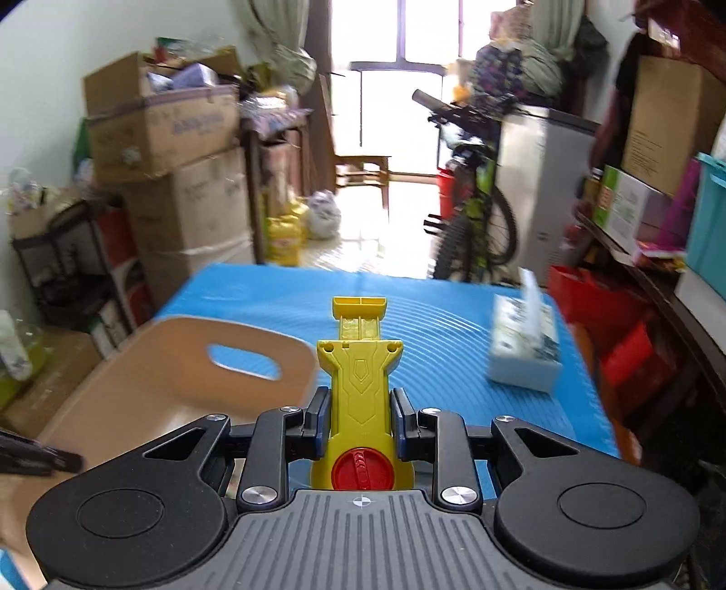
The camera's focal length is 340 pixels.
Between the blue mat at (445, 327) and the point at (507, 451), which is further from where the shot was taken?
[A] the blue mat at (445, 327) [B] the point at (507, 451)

[A] the blue mat at (445, 327)

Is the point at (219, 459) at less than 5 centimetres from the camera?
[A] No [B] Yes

[A] No

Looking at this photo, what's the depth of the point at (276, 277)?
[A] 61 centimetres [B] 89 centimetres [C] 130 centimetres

[A] 61 centimetres

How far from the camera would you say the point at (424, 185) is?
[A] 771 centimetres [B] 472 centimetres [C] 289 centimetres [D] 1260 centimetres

[C] 289 centimetres

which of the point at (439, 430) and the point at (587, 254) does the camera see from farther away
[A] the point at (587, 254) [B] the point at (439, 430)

[A] the point at (587, 254)

